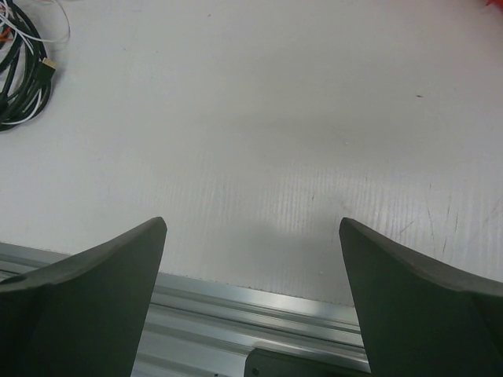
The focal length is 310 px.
lateral offset of the aluminium rail near (x=236, y=310) from the gripper fingers? [centimeters]

1.3 cm to the left.

How far ahead, along the approach direction, is the aluminium rail near (x=236, y=310) from the gripper fingers? [centimeters]

1.2 cm.

